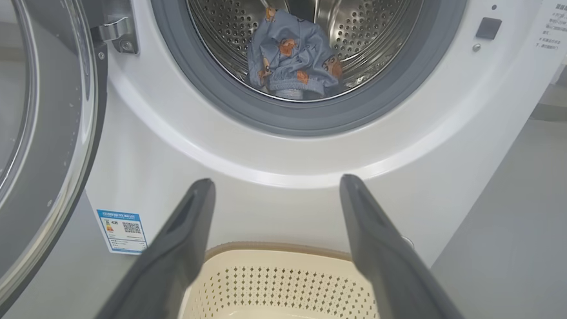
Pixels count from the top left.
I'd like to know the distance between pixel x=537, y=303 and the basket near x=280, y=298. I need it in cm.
approx. 48.1 centimetres
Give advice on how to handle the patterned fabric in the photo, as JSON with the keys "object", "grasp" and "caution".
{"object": "grey-blue patterned fabric", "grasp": "pinch a raised fold and lift slowly", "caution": "avoid snagging it on the rim of the opening"}
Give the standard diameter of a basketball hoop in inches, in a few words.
18 inches
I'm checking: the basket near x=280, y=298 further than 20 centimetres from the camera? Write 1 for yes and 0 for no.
1
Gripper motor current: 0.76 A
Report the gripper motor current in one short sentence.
The gripper motor current is 0.76 A.
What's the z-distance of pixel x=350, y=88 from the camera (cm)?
approx. 43.7 centimetres
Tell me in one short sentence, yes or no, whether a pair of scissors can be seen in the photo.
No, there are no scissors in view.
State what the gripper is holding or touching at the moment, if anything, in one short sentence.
The gripper's fingers are open and it isn't holding anything.
